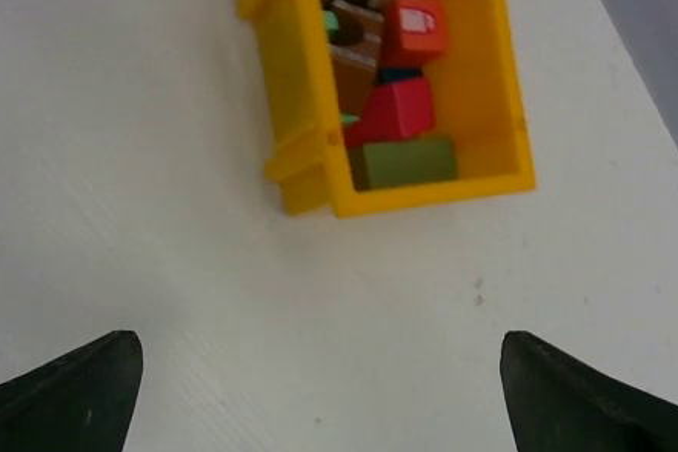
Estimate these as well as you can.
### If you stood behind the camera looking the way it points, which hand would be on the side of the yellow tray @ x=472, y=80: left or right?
Right

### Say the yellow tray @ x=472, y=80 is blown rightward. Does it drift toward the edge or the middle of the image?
The edge

